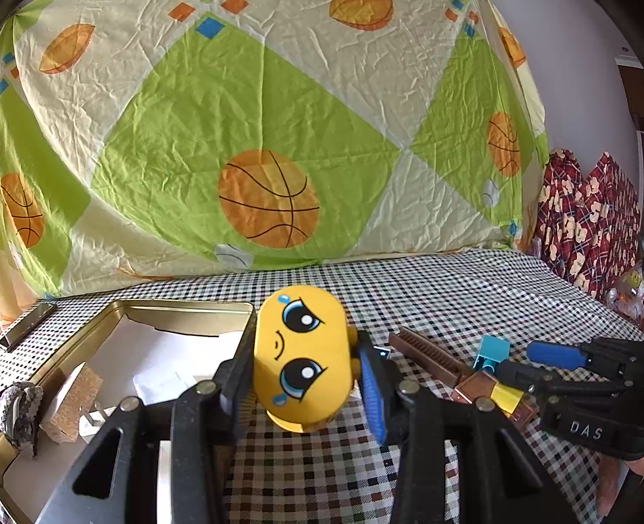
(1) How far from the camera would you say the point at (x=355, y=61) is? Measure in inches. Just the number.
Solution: 13.5
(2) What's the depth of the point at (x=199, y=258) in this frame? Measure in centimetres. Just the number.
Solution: 40.8
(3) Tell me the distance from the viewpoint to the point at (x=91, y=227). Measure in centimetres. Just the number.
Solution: 32.2
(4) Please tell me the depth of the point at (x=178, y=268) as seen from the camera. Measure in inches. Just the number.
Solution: 16.1
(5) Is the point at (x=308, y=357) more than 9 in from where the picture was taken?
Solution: no
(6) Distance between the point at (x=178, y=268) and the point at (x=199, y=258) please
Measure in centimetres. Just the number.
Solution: 4.7
